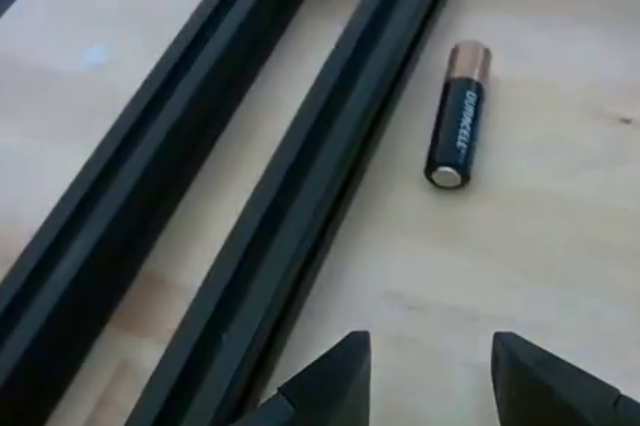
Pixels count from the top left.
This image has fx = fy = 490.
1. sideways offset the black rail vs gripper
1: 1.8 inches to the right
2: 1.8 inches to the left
2
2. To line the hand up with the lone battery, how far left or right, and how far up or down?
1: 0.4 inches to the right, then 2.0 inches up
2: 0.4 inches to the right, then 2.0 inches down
1
